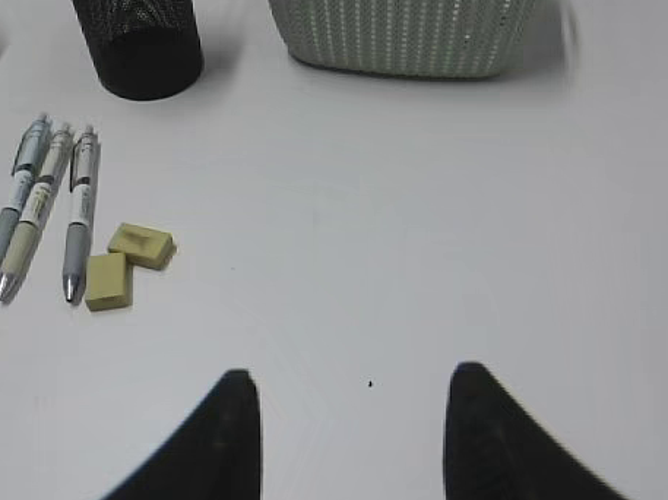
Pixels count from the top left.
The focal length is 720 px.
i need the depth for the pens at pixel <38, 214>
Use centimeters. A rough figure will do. Estimated at 42 centimeters.
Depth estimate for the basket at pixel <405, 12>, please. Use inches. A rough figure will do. I'd say 18 inches.
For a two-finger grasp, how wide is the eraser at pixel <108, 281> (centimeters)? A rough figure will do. roughly 2 centimeters
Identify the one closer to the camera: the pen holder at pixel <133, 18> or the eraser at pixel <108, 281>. Pretty sure it's the eraser.
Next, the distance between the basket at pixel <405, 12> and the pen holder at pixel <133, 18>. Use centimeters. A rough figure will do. Close to 17 centimeters.
